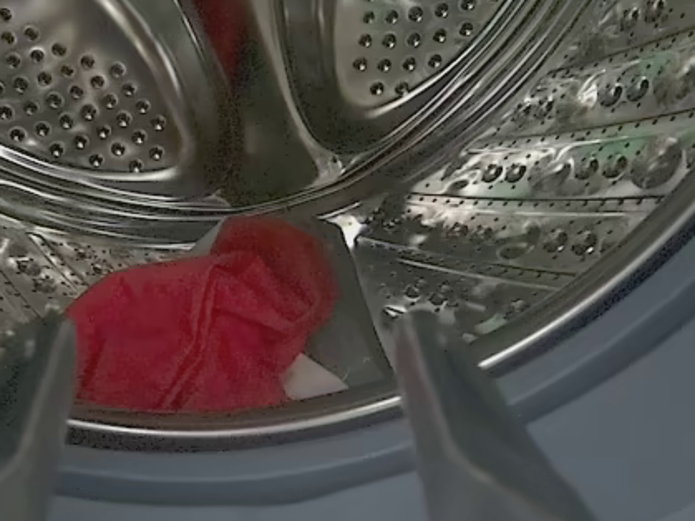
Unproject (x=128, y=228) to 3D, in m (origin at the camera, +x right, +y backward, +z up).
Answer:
(-0.154, -0.564, 0.022)

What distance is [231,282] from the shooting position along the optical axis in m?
0.388

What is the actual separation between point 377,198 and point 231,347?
0.224m

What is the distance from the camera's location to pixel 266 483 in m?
0.269

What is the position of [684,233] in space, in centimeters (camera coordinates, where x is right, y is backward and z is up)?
(9.9, -25.7, 0.8)

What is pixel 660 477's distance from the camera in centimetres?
22.1

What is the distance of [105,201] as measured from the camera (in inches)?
22.31

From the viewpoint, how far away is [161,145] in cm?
55.7

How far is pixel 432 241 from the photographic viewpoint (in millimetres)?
517

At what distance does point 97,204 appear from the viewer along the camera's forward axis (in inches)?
22.25

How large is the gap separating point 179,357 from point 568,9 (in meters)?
0.340

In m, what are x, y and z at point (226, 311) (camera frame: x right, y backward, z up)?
(-0.058, -0.382, -0.024)

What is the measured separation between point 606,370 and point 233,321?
184mm

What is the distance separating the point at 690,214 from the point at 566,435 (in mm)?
76

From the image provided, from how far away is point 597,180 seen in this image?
472 millimetres

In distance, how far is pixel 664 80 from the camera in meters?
0.465

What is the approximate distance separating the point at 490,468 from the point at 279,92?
0.492 meters
